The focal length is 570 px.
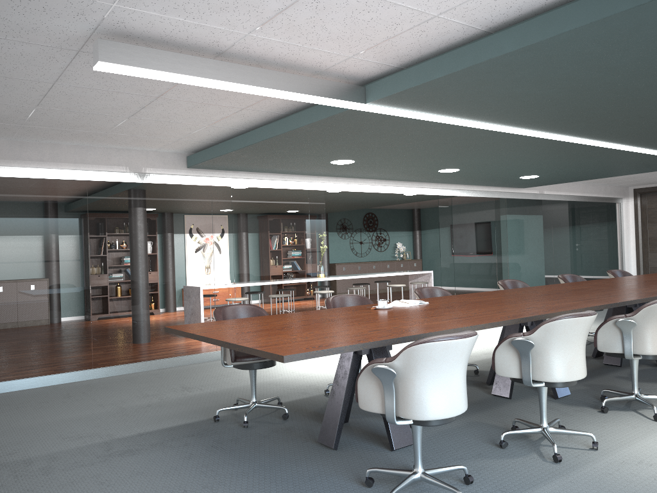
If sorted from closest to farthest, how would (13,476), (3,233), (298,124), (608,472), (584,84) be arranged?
(608,472)
(13,476)
(584,84)
(298,124)
(3,233)

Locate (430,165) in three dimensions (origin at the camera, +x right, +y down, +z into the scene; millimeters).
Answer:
(1136, -894, 6317)

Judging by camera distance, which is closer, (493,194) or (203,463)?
(203,463)

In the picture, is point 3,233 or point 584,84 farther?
point 3,233

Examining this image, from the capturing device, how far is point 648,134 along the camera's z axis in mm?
4896

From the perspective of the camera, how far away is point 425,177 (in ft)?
24.1

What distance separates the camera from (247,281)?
6374 mm

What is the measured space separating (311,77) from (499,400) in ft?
8.58

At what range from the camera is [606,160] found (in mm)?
6402

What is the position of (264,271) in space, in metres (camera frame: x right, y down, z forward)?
(-0.74, 0.29, 6.50)

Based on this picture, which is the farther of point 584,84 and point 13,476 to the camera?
point 584,84

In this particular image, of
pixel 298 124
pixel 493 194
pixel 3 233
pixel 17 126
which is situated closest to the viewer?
pixel 298 124

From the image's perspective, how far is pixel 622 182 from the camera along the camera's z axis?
10425 millimetres

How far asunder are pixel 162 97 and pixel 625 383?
4090mm

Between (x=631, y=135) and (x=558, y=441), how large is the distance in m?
2.98

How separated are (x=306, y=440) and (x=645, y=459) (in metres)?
1.83

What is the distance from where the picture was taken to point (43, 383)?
5119 mm

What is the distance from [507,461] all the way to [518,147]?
3.26m

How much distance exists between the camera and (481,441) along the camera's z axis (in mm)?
3281

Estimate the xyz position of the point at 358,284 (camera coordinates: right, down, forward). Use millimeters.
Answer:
(555, 683, 10354)

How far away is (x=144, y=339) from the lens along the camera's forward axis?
568 cm

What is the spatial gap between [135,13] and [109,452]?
2407 millimetres

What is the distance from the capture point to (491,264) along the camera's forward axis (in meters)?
8.87
